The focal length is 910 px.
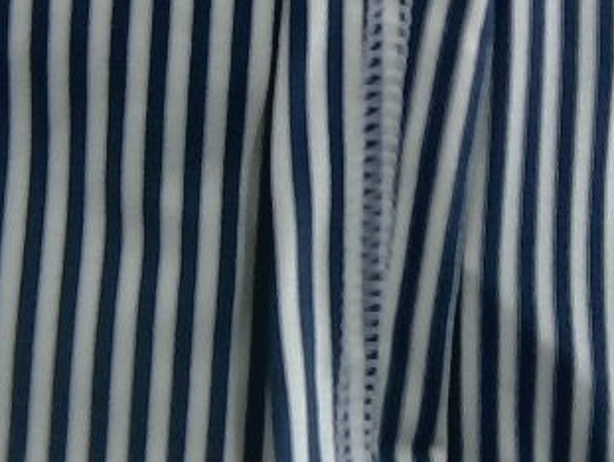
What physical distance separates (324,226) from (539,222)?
3.6cm

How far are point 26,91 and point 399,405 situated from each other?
7.8 cm

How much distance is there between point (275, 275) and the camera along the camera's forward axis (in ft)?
0.48

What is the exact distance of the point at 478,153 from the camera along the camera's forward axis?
0.15 m

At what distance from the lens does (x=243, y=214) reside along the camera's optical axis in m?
0.15

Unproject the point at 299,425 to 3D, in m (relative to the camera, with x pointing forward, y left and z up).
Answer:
(0.148, 0.001, -0.030)

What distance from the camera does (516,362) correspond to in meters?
0.15

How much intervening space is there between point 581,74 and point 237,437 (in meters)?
0.08

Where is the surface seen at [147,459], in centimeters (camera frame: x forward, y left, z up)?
(15.2, 2.5, -3.6)

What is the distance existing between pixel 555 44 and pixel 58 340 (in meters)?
0.09

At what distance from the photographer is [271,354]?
14.9 centimetres

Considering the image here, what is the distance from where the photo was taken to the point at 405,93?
14.8 centimetres

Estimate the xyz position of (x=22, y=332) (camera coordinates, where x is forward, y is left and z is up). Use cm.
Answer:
(15.0, 4.4, -1.6)

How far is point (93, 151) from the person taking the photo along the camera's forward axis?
148 mm

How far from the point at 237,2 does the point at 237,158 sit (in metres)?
0.03

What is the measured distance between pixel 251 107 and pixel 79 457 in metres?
0.06

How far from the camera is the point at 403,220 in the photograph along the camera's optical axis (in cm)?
15.0

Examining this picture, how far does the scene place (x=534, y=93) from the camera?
0.485ft
